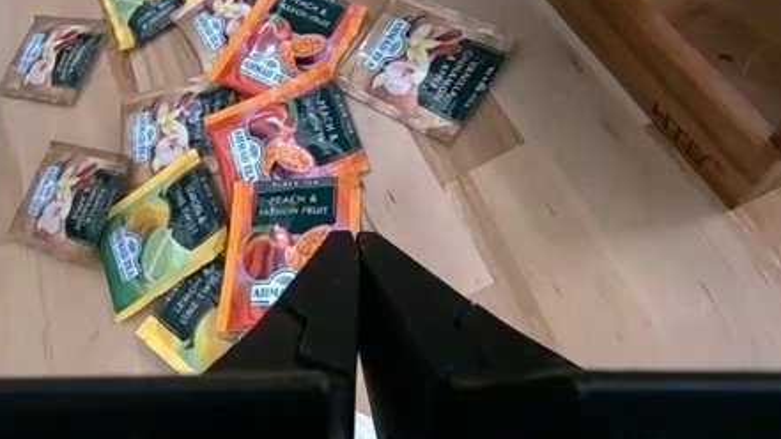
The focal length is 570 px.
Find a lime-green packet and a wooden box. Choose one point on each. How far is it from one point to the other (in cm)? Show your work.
Lime-green packet: pixel (165, 232), depth ≈ 30.1 cm
Wooden box: pixel (728, 38), depth ≈ 23.9 cm
Difference in the image plane ≈ 26.8 cm
Depth difference = 30.1 - 23.9 = 6.2 cm
Straight-line distance = √(difference in the image plane² + depth difference²) = √(26.8² + 6.2²) = 27.5 cm
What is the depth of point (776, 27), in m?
0.234
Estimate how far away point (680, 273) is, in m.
0.218
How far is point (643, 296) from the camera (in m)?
0.219
